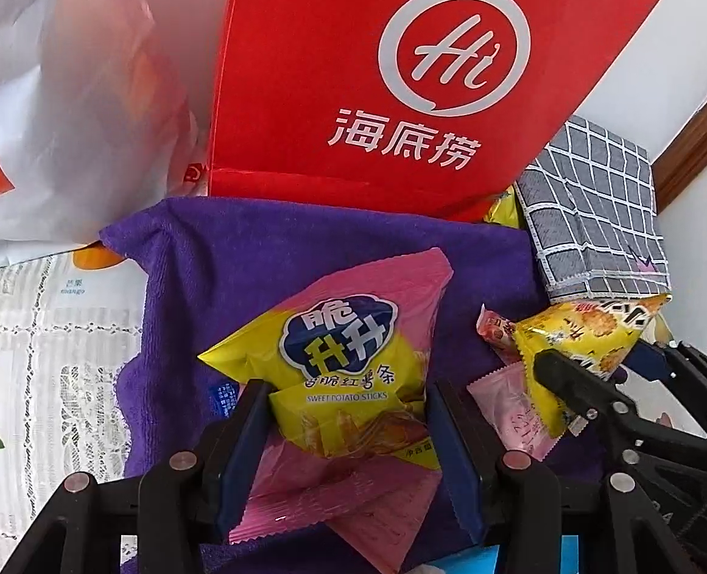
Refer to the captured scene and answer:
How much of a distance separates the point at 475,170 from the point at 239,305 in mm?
179

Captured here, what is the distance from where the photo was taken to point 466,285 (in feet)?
0.928

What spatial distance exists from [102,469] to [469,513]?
0.173 m

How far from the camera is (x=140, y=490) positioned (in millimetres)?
60

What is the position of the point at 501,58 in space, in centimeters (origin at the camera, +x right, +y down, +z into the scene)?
(7.9, -12.2, 16.1)

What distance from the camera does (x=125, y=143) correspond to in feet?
0.516

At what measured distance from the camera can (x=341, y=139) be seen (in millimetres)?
201

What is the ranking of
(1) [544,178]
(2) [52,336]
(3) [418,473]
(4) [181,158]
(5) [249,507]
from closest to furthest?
(5) [249,507]
(3) [418,473]
(2) [52,336]
(4) [181,158]
(1) [544,178]

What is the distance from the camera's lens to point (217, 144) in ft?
0.609

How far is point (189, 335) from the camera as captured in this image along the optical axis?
0.183 metres

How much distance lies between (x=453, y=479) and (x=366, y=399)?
1.38 inches

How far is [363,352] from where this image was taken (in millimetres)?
114

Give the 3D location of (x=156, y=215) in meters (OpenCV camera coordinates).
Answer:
(-0.107, -0.039, 0.181)

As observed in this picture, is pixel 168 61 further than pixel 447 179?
No

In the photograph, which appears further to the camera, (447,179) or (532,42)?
(447,179)

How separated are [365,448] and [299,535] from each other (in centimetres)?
7.8

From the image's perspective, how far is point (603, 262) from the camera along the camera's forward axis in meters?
0.297

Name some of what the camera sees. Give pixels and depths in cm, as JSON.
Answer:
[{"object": "purple towel", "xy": [264, 260], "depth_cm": 22.7}]
